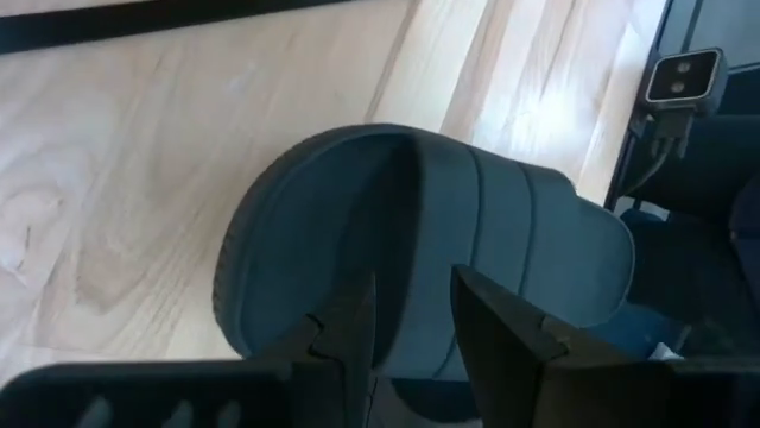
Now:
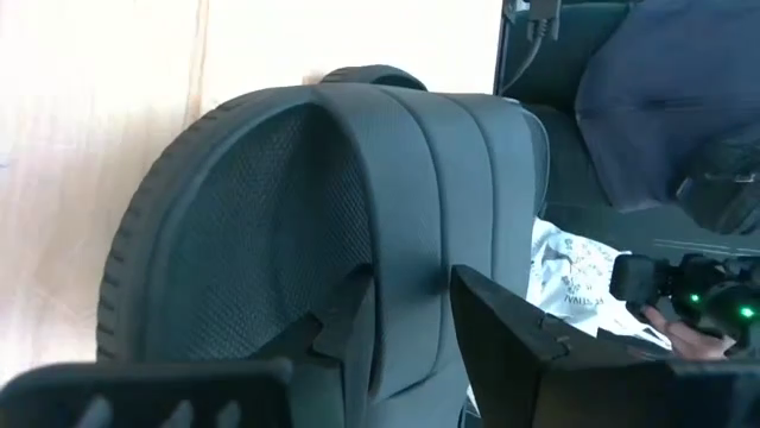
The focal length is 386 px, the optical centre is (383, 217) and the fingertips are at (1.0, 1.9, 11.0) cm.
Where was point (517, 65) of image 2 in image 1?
[636, 178]
